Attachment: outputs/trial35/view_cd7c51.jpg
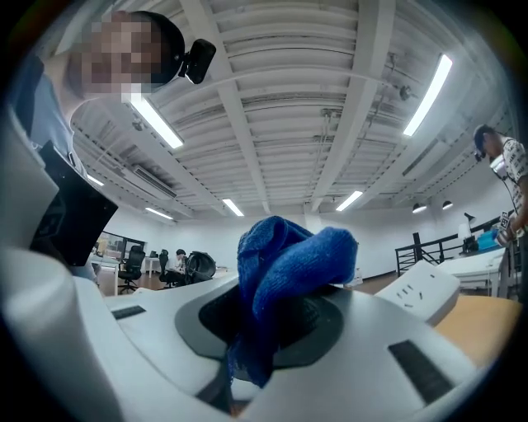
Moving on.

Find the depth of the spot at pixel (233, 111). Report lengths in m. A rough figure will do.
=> 1.3 m
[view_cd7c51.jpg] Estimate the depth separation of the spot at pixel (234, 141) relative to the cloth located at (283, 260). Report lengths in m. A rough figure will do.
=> 1.9 m
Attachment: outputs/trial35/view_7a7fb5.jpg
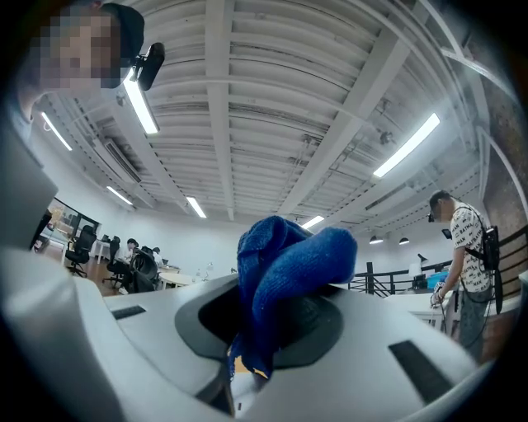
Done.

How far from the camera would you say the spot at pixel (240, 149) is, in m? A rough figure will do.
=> 2.0 m
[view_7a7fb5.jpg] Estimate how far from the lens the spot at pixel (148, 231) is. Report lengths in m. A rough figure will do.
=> 3.3 m
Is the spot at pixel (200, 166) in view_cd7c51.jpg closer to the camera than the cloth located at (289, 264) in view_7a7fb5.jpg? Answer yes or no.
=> no
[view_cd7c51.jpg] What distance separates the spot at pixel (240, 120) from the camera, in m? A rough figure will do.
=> 1.4 m
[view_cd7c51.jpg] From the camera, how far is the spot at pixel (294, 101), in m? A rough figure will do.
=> 1.3 m
